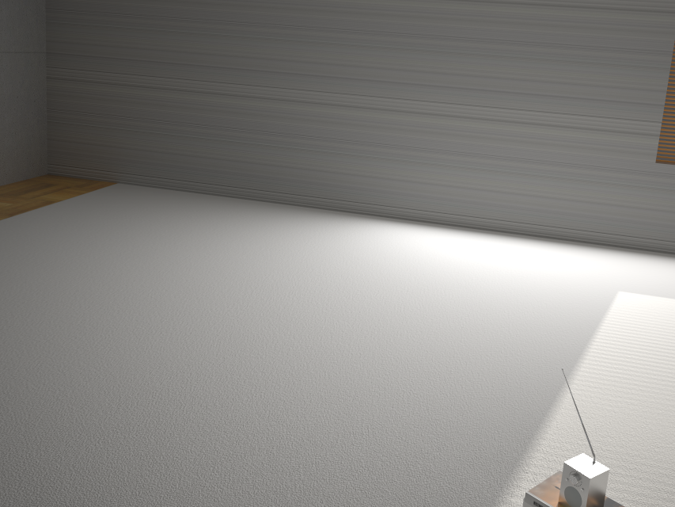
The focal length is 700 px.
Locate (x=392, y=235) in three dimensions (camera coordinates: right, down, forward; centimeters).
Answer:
(40, -13, 515)

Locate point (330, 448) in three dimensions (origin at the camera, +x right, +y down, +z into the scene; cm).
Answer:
(-2, 66, 248)

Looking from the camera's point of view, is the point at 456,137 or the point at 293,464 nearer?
the point at 293,464

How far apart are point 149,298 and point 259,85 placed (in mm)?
2548

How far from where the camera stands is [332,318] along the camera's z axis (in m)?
3.59

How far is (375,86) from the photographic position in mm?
5395

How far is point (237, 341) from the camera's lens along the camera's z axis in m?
3.25

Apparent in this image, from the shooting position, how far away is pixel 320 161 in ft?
18.6

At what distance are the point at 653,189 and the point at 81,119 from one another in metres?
4.76

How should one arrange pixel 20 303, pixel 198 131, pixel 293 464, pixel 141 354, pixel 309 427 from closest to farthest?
pixel 293 464, pixel 309 427, pixel 141 354, pixel 20 303, pixel 198 131

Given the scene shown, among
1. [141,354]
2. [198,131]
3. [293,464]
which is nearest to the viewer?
[293,464]

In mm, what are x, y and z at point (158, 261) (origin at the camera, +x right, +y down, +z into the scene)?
(-1075, 41, 4257)

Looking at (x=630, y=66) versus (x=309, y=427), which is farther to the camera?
(x=630, y=66)

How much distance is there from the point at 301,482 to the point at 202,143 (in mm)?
4102

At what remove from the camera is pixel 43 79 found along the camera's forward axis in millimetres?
6089

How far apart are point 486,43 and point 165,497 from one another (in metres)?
4.04

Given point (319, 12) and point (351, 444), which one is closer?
point (351, 444)

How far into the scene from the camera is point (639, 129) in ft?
16.4

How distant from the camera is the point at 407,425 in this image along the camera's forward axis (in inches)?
105

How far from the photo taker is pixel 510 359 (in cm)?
326

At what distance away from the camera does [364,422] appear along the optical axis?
2656 mm

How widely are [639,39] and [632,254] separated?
1.55 meters

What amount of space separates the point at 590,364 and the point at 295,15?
11.6ft
